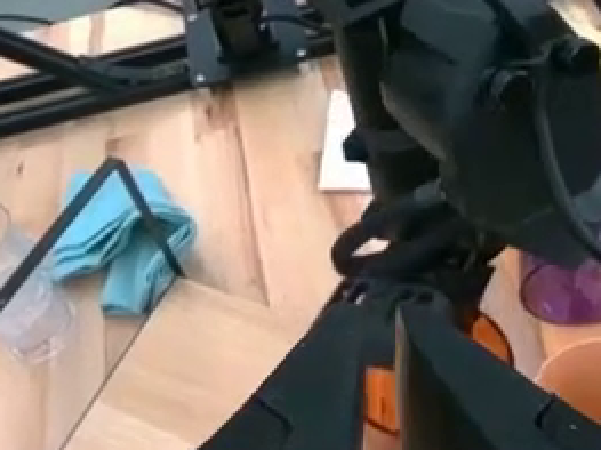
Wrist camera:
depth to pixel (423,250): 34 cm.
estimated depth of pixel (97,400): 53 cm.
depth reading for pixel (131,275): 62 cm.
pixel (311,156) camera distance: 70 cm.
